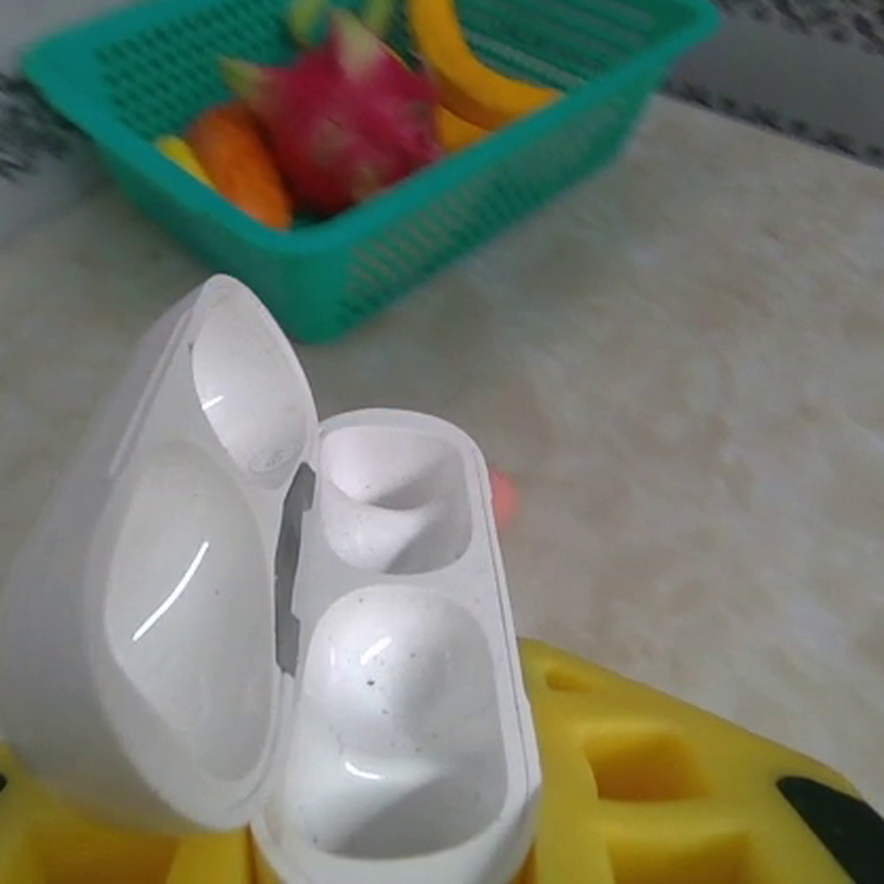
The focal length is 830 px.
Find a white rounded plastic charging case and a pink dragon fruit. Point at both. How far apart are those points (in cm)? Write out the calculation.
White rounded plastic charging case: at (253, 630), depth: about 6.5 cm
Pink dragon fruit: at (346, 114), depth: about 45.4 cm
Offset across the image: about 16.8 cm
Depth offset = 45.4 - 6.5 = 38.9 cm
Distance = sqrt(offset across the image^2 + depth offset^2) = sqrt(16.8^2 + 38.9^2) = 42.4 cm
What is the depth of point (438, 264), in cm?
48.1
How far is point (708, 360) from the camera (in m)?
0.449
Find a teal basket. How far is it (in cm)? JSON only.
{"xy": [571, 22], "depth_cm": 56.6}
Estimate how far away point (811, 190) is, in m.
0.552
